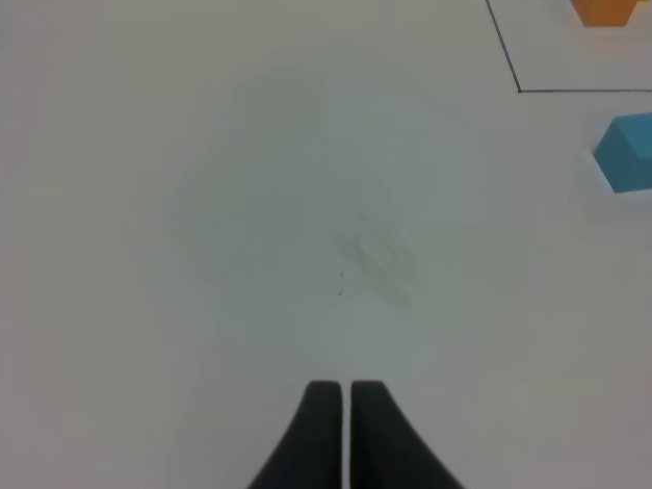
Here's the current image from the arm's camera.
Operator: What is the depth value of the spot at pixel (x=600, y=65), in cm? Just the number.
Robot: 54.3
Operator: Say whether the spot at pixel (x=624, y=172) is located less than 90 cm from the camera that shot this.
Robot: Yes
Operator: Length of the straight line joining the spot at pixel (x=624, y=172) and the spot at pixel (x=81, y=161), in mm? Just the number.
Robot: 378
